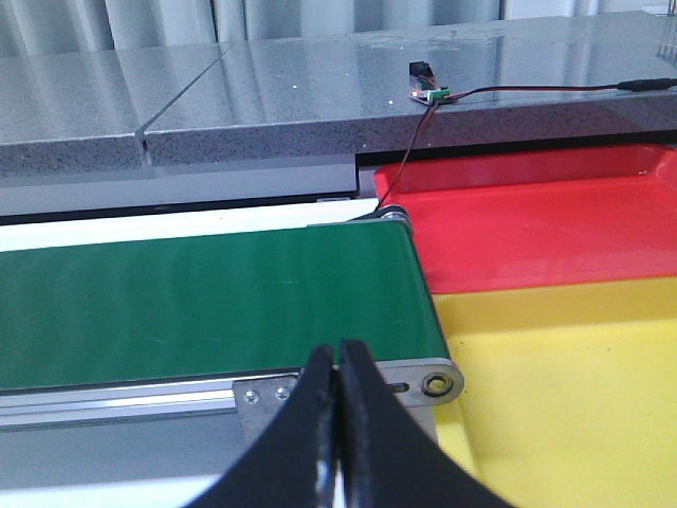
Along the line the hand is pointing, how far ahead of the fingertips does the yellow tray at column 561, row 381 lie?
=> About 18.0 cm.
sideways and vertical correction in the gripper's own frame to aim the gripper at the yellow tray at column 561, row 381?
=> Right 13.7 cm, down 12.6 cm.
